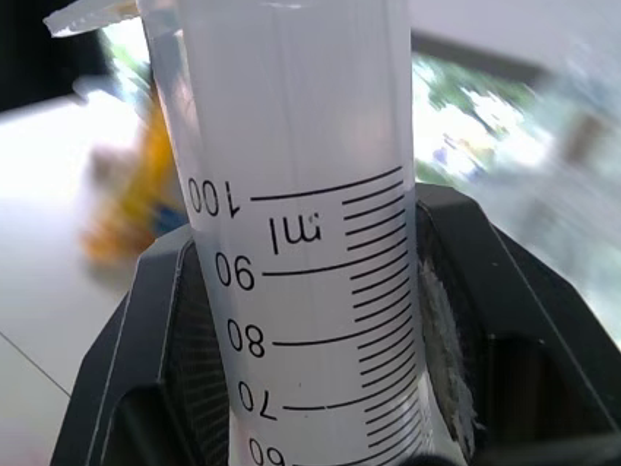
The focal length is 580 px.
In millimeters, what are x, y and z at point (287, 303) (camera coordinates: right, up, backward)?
(-3, -10, -79)

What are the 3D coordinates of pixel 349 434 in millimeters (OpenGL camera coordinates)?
(6, -30, -87)

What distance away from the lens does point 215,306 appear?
0.081 m

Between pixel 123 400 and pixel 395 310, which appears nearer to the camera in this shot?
pixel 123 400

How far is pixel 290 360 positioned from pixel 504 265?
31 mm

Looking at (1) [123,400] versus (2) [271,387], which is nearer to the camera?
(1) [123,400]

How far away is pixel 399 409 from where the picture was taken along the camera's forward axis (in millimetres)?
88

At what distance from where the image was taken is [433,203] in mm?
82

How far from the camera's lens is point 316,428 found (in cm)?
8.6

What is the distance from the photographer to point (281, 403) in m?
0.085

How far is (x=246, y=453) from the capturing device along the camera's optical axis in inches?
3.59

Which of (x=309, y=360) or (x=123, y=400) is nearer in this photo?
(x=123, y=400)

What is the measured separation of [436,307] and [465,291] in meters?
0.013

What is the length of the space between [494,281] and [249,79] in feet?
0.122

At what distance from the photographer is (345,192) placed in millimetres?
75

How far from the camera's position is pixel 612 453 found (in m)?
0.062
